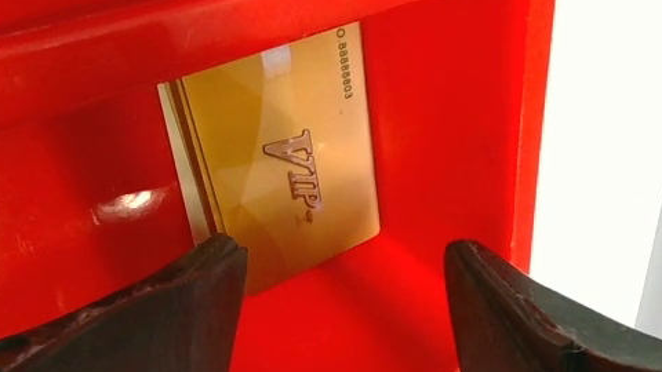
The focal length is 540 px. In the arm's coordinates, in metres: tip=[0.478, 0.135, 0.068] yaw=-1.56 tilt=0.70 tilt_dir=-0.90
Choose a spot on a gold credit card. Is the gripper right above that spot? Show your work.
Gold credit card: at (269, 126)
Where the gripper would land: (291, 198)
Error right in the picture: about -0.007 m
Error up in the picture: about 0.026 m
Picture right, in the arm's axes = (cos(yaw), sin(yaw)) = (cos(-1.56), sin(-1.56)) = (0.011, -1.000)
Picture up, in the arm's axes = (-sin(yaw), cos(yaw)) = (1.000, 0.011)
Move = error right * picture right + error up * picture up = -0.007 * (0.011, -1.000) + 0.026 * (1.000, 0.011) = (0.026, 0.007) m
Goal = tip + move = (0.478, 0.135) + (0.026, 0.007) = (0.504, 0.142) m
Distance to move = sqrt(0.026^2 + 0.007^2) = 0.027 m
Lined up (within 0.02 m)? 0.027 >= 0.02, so no
